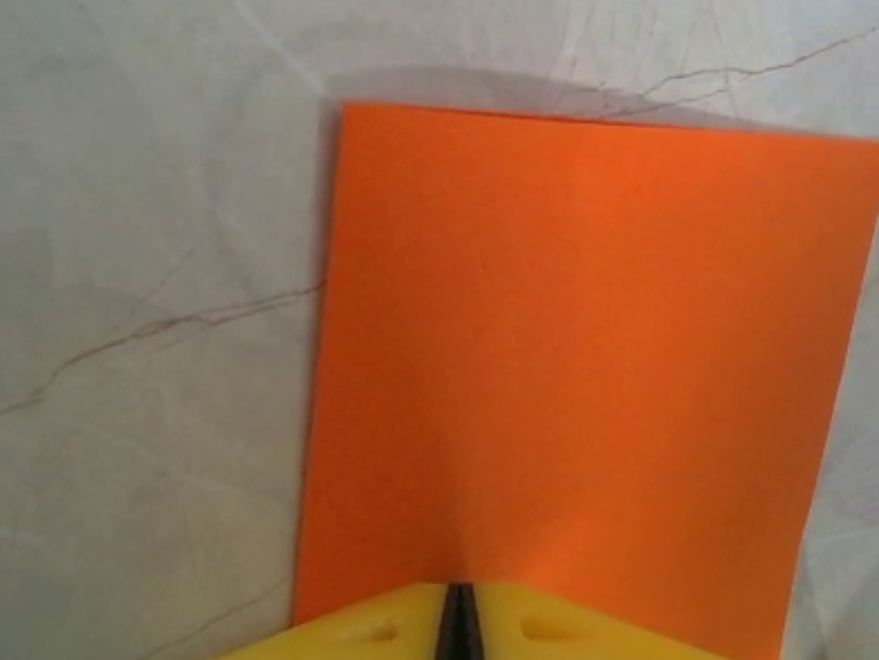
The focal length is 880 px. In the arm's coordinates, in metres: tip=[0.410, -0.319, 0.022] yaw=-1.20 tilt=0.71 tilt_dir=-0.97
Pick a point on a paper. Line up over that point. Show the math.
Paper: at (586, 358)
Where the gripper would land: (448, 619)
Offset right in the picture: about 0.017 m
Offset up in the picture: about 0.025 m
Picture right, in the arm's axes = (cos(yaw), sin(yaw)) = (cos(-1.20), sin(-1.20)) = (0.362, -0.932)
Picture up, in the arm's axes = (-sin(yaw), cos(yaw)) = (0.932, 0.362)
Move = offset right * picture right + offset up * picture up = 0.017 * (0.362, -0.932) + 0.025 * (0.932, 0.362) = (0.029, -0.007) m
Goal = tip + move = (0.410, -0.319) + (0.029, -0.007) = (0.439, -0.326) m
Distance to move = sqrt(0.029^2 + (-0.007)^2) = 0.030 m
Lined up before moving (within 0.02 m)? 0.030 >= 0.02, so no
